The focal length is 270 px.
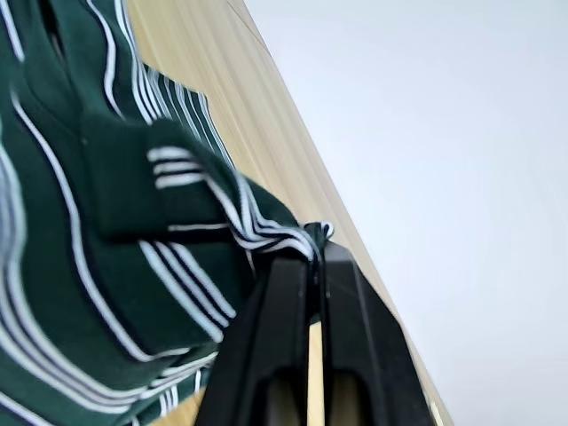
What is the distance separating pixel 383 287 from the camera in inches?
25.83

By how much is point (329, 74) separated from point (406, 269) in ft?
1.642

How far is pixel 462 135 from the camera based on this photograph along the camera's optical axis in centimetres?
56.2

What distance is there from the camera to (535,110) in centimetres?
51.0

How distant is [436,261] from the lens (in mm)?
611

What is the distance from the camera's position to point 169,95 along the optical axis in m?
0.247

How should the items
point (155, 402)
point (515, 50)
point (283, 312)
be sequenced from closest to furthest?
point (283, 312) < point (155, 402) < point (515, 50)

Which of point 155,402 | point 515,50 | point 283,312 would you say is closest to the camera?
point 283,312

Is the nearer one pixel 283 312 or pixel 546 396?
pixel 283 312

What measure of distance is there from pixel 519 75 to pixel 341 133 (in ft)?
1.159

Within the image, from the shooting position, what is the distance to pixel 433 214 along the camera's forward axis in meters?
0.603

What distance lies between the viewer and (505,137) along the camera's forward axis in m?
0.534

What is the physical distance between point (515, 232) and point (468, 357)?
11.58 inches

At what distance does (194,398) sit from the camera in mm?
139

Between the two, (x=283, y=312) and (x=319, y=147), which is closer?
(x=283, y=312)

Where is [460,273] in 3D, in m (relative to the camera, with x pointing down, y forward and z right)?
(0.102, 0.595, 0.377)

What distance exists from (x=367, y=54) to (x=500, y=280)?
0.573 meters

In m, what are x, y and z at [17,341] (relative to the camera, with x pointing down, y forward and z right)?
(0.045, 0.104, -0.107)

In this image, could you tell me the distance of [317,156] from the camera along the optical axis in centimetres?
67.6

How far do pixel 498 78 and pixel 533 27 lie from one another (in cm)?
9.4

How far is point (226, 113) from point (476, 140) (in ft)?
1.672

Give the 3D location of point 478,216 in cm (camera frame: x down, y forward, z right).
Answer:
(-2.3, 57.0, 40.0)
